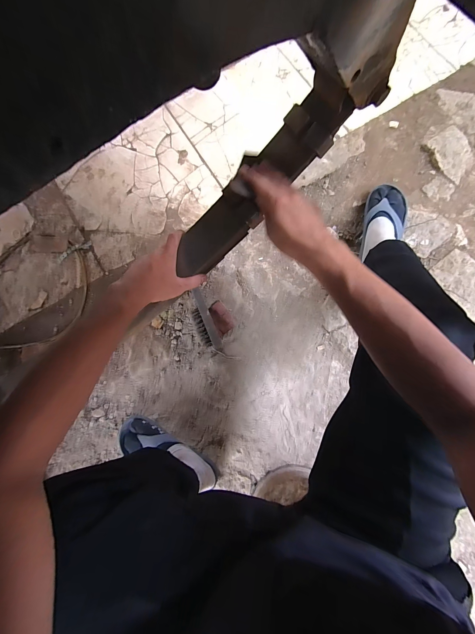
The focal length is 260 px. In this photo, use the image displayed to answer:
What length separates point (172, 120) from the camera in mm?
785

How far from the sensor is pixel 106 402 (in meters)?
0.634

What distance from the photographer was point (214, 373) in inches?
25.44

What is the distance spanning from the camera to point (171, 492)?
29.9 cm

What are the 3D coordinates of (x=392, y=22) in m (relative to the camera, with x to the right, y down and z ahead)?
(0.140, -0.267, 0.233)

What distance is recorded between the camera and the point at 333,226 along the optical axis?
722 mm

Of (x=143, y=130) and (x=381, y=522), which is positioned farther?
(x=143, y=130)

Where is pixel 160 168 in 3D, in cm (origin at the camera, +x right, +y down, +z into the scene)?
(-22.8, -43.6, 75.7)

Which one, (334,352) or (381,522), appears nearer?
(381,522)

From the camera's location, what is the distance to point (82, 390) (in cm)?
26.3

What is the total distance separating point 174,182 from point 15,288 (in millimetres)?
520

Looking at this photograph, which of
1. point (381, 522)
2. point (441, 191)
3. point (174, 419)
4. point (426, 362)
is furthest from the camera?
point (441, 191)

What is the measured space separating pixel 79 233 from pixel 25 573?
0.753m

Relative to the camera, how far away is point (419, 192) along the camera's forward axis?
0.730 meters

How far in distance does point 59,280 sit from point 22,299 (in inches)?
4.26

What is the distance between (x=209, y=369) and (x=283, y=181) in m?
0.452

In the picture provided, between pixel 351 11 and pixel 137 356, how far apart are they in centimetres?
65.7

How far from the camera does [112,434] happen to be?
2.079 ft

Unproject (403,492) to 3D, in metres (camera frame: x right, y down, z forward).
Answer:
(0.203, 0.216, 0.315)

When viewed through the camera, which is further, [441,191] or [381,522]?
[441,191]

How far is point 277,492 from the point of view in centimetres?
53.4

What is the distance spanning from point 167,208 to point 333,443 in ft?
2.307

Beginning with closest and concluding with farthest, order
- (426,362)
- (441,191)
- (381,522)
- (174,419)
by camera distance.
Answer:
(426,362)
(381,522)
(174,419)
(441,191)
